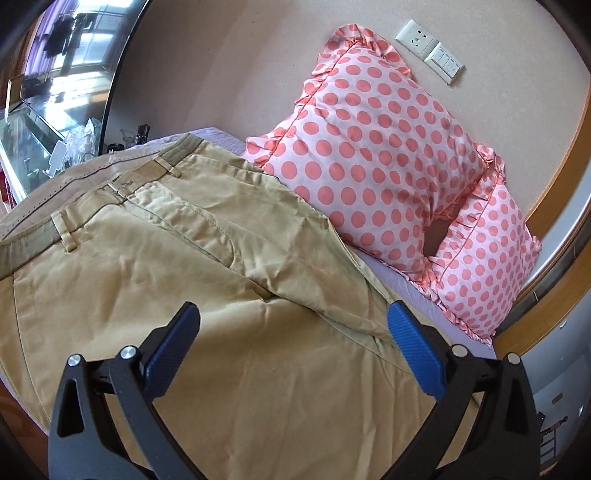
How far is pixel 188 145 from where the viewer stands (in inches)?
12.20

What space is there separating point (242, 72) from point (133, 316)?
0.56 m

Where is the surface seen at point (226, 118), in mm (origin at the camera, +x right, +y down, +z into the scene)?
(-176, -318, 505)

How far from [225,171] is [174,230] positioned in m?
0.17

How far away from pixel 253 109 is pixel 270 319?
499 mm

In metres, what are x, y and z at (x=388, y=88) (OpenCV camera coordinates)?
(0.183, -0.299, 0.343)

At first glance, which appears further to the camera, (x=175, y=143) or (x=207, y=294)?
(x=175, y=143)

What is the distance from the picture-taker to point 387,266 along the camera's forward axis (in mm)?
439

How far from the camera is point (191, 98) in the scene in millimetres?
479

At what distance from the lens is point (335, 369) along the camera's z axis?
20.1 centimetres

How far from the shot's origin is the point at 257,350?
0.17m

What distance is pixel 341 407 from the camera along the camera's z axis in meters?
0.17

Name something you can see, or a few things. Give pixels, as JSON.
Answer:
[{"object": "cluttered glass shelf", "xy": [44, 140]}]

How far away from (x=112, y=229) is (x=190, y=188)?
135 mm

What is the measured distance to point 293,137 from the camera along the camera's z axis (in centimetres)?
35.7

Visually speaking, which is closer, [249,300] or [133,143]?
[249,300]

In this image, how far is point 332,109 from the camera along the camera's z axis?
1.160 ft

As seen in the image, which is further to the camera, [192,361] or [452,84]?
[452,84]
